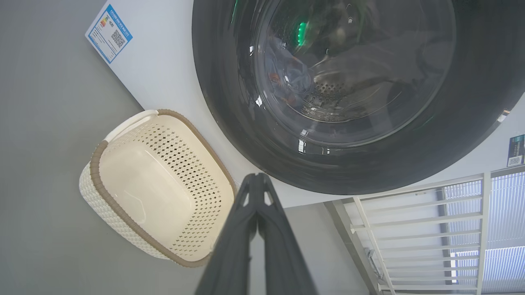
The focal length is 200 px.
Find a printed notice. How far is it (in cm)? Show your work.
Pixel: (110, 35)
Opposite edges: (98, 20), (121, 49)
Apparent size = √((121 − 98)² + (49 − 20)²) = 37 px
Actual size ≈ 6.7 cm
Distance = focal length × actual size / apparent size = 200 × 6.7 / 37 = 36.2 cm
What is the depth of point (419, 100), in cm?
29.9
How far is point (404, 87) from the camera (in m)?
0.31
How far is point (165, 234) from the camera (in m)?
0.45
